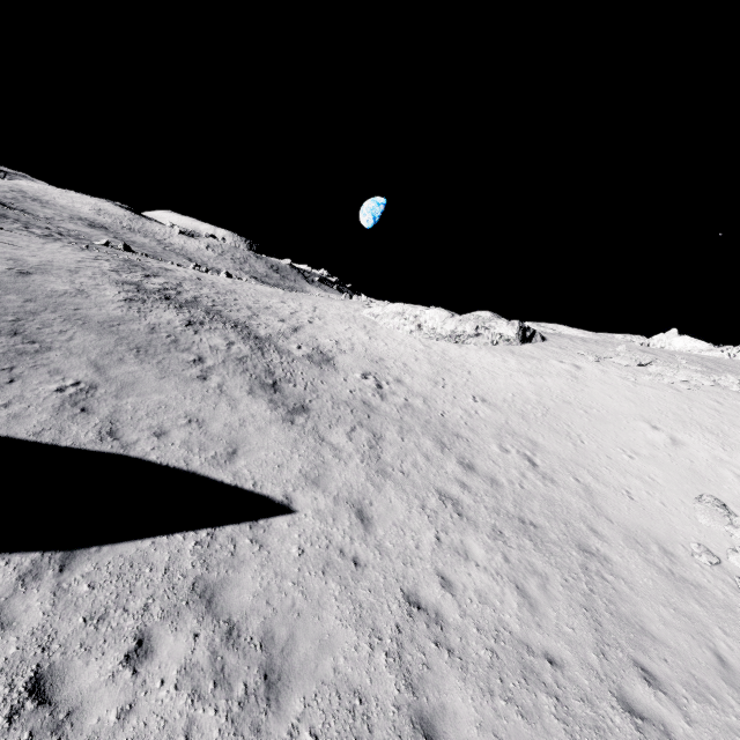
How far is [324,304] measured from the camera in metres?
39.7

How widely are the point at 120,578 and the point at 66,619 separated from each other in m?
0.85

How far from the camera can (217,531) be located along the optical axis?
777cm

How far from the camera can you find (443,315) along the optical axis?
28750mm

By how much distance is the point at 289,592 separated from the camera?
6.94 meters

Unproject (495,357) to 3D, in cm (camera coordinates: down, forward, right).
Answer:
(-87, 2662, 903)

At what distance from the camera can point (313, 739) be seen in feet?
16.4

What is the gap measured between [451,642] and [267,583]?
365 centimetres

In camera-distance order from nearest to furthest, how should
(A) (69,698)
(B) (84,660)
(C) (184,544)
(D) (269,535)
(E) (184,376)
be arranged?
(A) (69,698) → (B) (84,660) → (C) (184,544) → (D) (269,535) → (E) (184,376)

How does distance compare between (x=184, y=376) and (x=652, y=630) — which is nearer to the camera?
(x=652, y=630)

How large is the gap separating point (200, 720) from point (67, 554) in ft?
11.9

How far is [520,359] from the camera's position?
26.7 m

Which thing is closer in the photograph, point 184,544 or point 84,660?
point 84,660

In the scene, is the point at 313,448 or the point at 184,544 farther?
the point at 313,448

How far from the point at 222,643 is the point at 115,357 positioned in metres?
10.9

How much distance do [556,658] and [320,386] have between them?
12018mm

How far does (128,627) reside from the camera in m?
5.59

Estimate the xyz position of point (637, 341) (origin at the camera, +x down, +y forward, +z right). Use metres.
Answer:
(-2.81, 36.66, 26.52)

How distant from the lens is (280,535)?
816 centimetres

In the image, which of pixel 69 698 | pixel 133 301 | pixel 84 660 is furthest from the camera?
pixel 133 301

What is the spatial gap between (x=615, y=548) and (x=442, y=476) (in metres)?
5.23

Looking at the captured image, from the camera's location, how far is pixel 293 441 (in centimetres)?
1182

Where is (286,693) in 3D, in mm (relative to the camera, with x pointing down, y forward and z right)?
(4719, 5402, -1224)
